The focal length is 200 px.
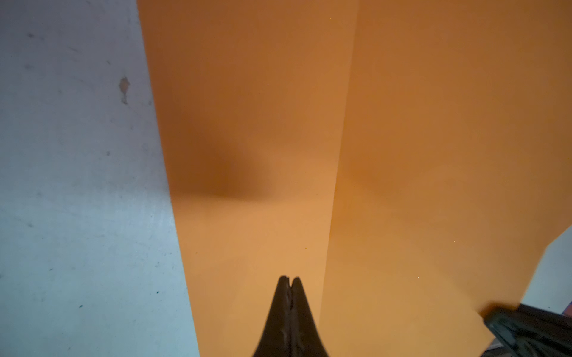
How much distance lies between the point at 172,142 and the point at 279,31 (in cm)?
7.4

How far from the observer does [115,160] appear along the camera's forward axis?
0.097 m

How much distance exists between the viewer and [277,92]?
0.105 metres

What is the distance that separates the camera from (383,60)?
0.104 m

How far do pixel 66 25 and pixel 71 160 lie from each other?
0.052m

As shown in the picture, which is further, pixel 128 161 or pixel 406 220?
pixel 406 220

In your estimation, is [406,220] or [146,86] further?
[406,220]

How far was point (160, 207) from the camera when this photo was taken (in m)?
0.111

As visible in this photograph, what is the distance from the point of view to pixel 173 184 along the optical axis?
0.361 ft

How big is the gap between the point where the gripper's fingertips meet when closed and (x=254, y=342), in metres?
0.118

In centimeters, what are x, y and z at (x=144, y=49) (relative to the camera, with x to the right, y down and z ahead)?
(-6.2, -5.1, 8.6)

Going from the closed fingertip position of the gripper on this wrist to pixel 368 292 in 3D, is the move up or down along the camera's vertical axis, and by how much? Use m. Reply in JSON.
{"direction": "down", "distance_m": 0.044}

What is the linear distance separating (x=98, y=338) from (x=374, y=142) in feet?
0.684

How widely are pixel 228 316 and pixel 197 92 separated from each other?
0.499 feet

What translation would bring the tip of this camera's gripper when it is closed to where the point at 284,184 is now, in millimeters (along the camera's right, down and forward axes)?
(-1, -45, 34)

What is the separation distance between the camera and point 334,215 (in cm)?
14.2

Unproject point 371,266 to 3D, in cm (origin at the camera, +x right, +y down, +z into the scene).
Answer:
(7.0, 6.9, 16.3)

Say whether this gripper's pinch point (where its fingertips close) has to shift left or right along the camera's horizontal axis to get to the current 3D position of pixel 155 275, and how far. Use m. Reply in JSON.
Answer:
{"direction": "left", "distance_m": 0.082}

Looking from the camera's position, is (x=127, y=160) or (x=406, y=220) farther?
(x=406, y=220)

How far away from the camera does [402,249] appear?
16.1cm

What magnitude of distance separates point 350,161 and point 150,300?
0.153 m

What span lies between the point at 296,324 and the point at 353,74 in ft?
0.357

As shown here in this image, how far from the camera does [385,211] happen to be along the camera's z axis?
5.59 inches

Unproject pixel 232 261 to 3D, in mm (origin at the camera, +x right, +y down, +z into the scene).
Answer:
(-39, 57, 141)

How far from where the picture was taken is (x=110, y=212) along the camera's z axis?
4.12 inches
